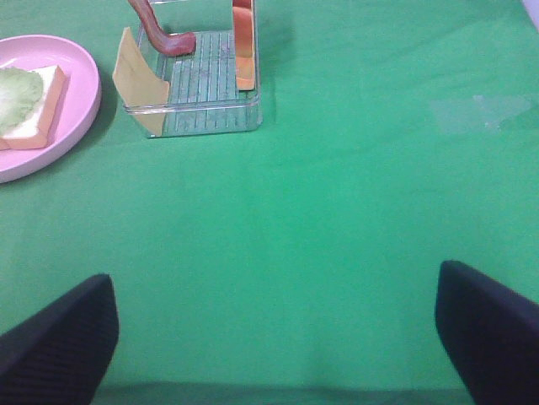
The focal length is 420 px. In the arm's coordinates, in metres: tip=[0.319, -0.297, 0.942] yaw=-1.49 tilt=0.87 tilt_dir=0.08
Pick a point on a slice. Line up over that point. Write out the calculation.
Slice: at (30, 134)
Going straight down, the gripper lands at: (263, 372)
Offset right in the image ≈ -0.229 m
Offset up in the image ≈ 0.219 m
Image right, in the arm's axes = (cos(yaw), sin(yaw)) = (cos(-1.49), sin(-1.49)) = (0.081, -0.997)
Image up, in the arm's axes = (-sin(yaw), cos(yaw)) = (0.997, 0.081)
Move = offset right × image right + offset up × image up = -0.229 × (0.081, -0.997) + 0.219 × (0.997, 0.081) = (0.200, 0.246) m
New position = tip + move = (0.319, -0.297) + (0.200, 0.246) = (0.519, -0.051) m
Distance to move = √(0.200² + 0.246²) = 0.317 m
Lined up before the move (within 0.02 m)? 0.317 ≥ 0.02, so no
